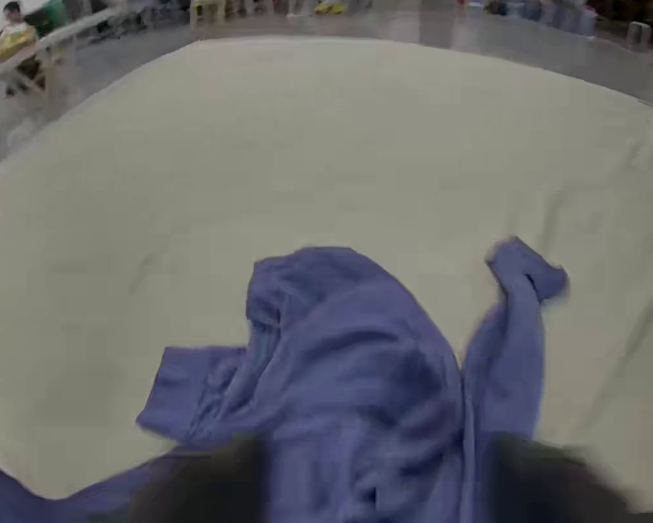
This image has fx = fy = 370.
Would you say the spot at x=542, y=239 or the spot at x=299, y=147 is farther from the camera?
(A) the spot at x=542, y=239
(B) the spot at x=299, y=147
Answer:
(B)
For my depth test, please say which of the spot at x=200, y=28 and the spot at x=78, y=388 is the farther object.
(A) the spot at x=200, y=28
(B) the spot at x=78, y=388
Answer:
(A)
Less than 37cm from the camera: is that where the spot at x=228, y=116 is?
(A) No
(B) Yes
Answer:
(A)
